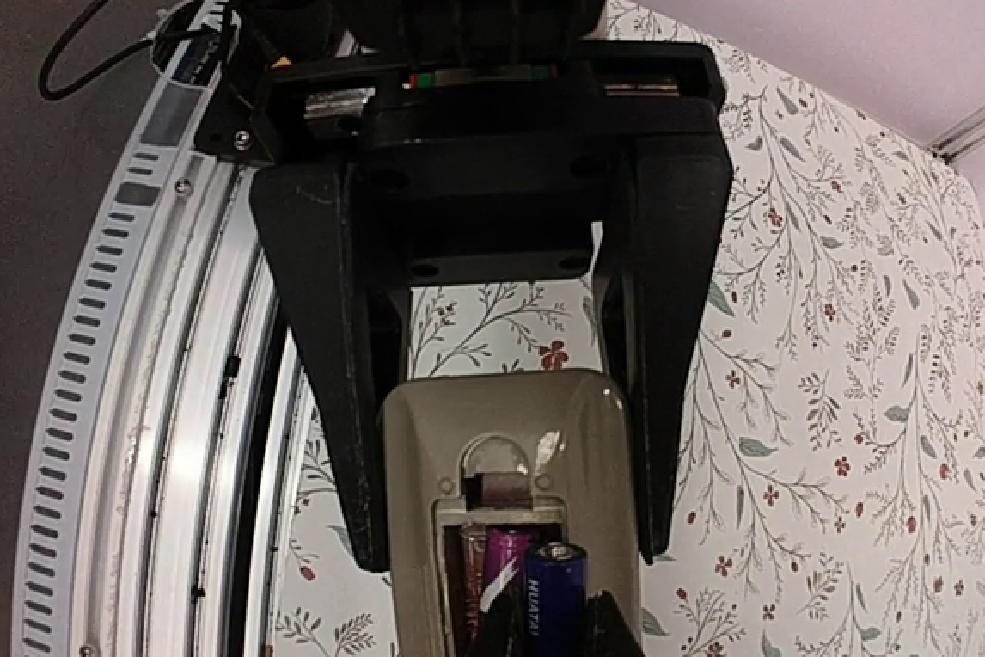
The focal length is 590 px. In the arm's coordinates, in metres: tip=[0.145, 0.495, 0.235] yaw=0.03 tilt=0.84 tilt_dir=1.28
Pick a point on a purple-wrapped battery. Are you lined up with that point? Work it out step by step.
Purple-wrapped battery: pixel (559, 563)
Going straight down, the gripper lands at: (551, 614)
Error right in the picture: about -0.002 m
Error up in the picture: about 0.010 m
Picture right, in the arm's axes = (cos(yaw), sin(yaw)) = (cos(0.03), sin(0.03)) = (1.000, 0.030)
Picture up, in the arm's axes = (-sin(yaw), cos(yaw)) = (-0.030, 1.000)
Move = error right * picture right + error up * picture up = -0.002 * (1.000, 0.030) + 0.010 * (-0.030, 1.000) = (-0.002, 0.010) m
Goal = tip + move = (0.145, 0.495) + (-0.002, 0.010) = (0.143, 0.505) m
Distance to move = sqrt((-0.002)^2 + 0.010^2) = 0.010 m
Lined up (within 0.02 m)? 0.010 < 0.02, so yes
